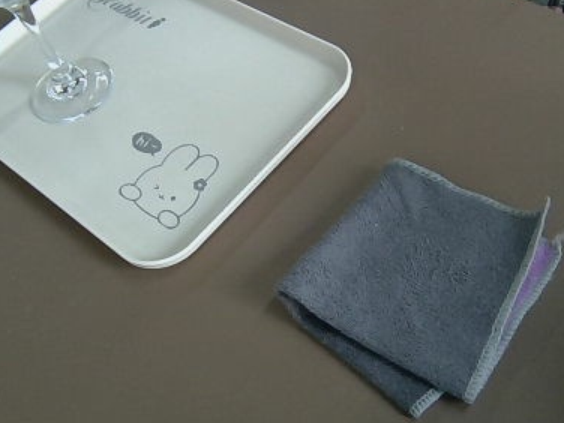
**Question:** How far apart are the spot at x=318, y=200 and the spot at x=486, y=30 in real space, point to point in inches? Return JSON.
**Answer:** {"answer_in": 7.4}

**Question:** Please report the distance between the lens and the spot at x=242, y=0. Give it in inches. Return JSON.
**Answer:** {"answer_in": 23.5}

**Question:** Please compute the straight-line distance between the spot at x=63, y=93 and the spot at x=242, y=0. Give it in inches. Return JSON.
**Answer:** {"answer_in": 6.6}

**Question:** Tell me the distance from the camera to the spot at x=486, y=30. Give it in inches. Return JSON.
**Answer:** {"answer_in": 20.4}

**Question:** Estimate the camera's range to the spot at x=63, y=93. Give it in inches. Return JSON.
**Answer:** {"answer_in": 22.5}

**Question:** How far does the spot at x=519, y=417 lie from the point of view of this shot in inches? Return JSON.
**Answer:** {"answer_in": 14.1}

